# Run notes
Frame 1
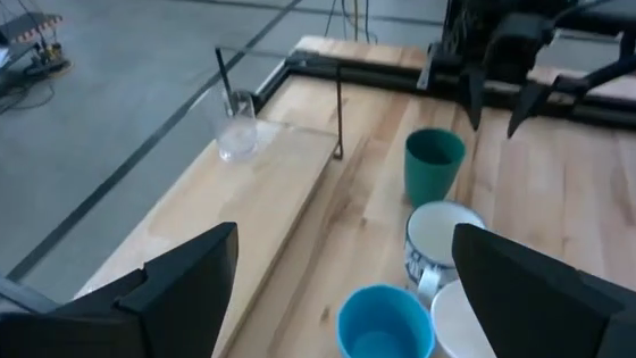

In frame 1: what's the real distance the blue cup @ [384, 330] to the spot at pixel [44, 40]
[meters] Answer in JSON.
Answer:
{"result_m": 3.60}
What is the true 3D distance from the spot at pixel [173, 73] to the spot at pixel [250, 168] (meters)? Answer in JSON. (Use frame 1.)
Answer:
{"result_m": 2.29}
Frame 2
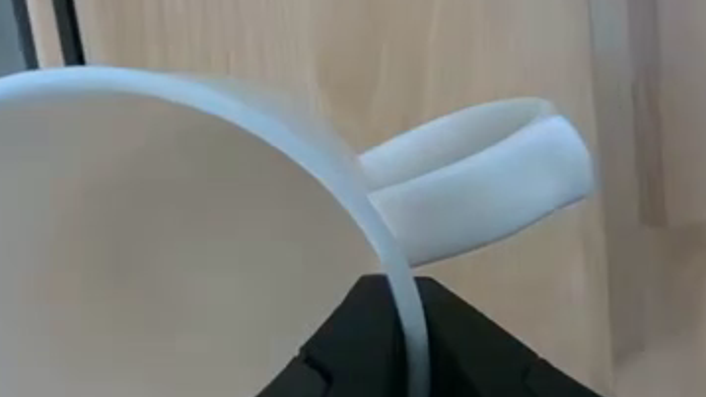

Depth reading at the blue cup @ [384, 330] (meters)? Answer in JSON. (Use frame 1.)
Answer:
{"result_m": 0.41}
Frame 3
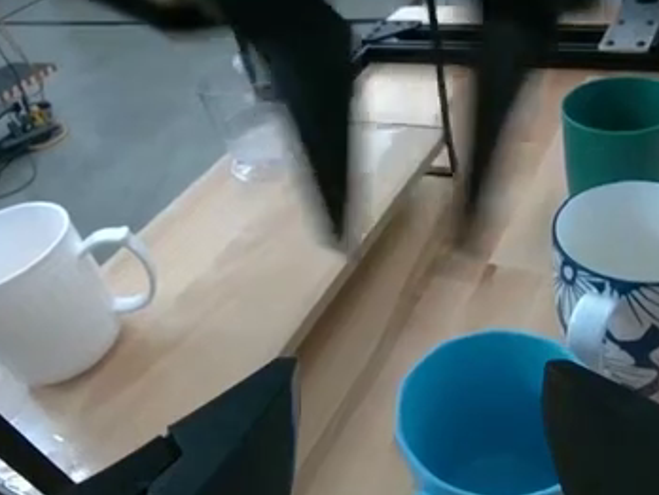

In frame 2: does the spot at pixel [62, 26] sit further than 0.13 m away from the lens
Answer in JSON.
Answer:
{"result": true}
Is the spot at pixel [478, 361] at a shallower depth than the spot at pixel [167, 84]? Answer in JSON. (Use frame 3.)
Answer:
{"result": true}
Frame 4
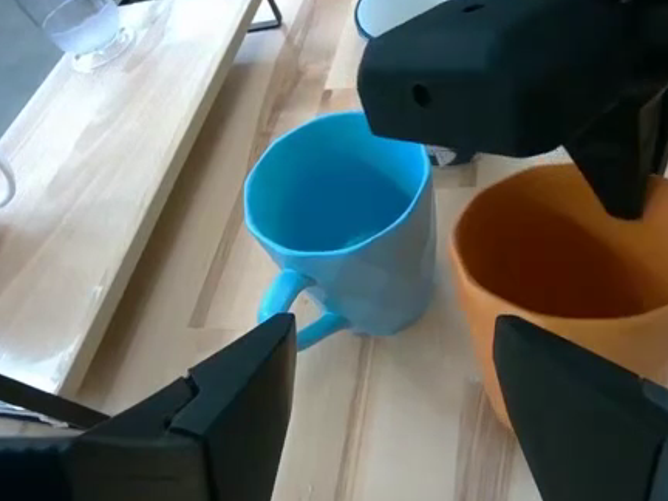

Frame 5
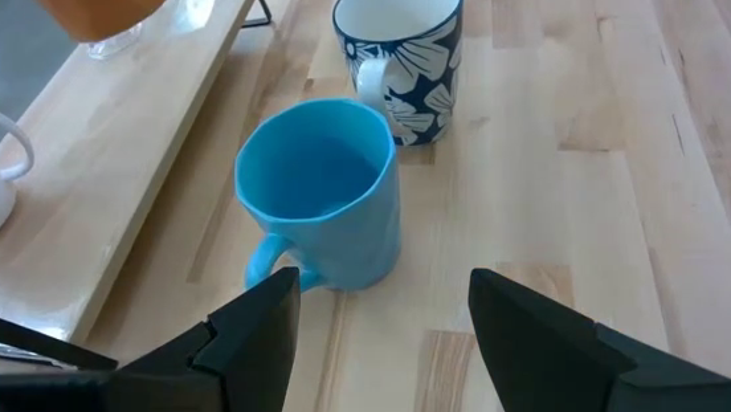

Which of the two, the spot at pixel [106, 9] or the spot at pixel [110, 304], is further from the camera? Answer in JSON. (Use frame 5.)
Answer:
{"result": "spot at pixel [110, 304]"}
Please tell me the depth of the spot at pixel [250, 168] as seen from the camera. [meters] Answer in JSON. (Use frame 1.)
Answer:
{"result_m": 0.56}
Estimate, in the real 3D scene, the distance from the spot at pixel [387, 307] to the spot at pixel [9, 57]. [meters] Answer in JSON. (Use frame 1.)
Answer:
{"result_m": 3.16}
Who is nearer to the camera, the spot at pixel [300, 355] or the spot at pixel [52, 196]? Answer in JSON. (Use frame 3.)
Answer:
{"result": "spot at pixel [300, 355]"}
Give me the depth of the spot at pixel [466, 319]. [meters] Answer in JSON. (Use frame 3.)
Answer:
{"result_m": 0.42}
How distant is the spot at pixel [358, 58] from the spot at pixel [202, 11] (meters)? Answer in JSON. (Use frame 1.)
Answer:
{"result_m": 2.90}
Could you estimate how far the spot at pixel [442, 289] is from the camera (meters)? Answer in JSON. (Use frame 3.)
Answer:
{"result_m": 0.45}
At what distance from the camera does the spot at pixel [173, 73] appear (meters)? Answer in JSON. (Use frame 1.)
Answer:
{"result_m": 2.53}
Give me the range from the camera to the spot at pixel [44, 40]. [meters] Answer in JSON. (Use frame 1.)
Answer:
{"result_m": 2.89}
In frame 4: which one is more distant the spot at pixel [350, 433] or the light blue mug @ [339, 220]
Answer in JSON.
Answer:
{"result": "light blue mug @ [339, 220]"}
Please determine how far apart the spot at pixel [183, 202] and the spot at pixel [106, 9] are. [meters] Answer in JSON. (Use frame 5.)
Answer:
{"result_m": 0.15}
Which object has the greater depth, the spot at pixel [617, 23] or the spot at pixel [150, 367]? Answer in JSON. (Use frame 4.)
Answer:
{"result": "spot at pixel [150, 367]"}
